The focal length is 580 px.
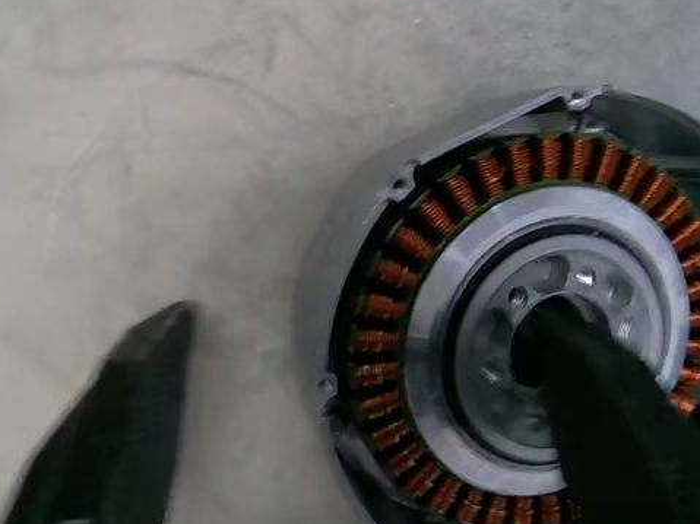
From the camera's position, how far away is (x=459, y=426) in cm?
10.2

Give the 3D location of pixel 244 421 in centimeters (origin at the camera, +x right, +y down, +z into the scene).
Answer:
(-2.0, 3.1, 11.1)

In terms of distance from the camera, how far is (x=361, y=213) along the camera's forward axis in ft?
0.320

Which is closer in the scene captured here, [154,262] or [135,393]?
[135,393]

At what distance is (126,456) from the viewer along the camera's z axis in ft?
0.227

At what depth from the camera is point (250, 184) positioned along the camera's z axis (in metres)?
0.106

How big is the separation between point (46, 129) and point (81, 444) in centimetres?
5.8

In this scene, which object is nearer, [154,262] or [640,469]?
[640,469]

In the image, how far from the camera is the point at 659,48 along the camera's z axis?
0.128 metres

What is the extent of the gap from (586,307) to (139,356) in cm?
7.5

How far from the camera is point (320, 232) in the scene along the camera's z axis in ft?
0.362

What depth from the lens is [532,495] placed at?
107mm

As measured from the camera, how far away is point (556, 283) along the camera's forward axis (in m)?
0.101

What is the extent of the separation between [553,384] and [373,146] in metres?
0.053

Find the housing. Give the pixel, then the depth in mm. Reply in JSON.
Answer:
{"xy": [421, 269], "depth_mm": 98}

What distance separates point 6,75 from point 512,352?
0.326 ft

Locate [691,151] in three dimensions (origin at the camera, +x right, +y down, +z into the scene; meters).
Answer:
(0.064, -0.021, 0.113)
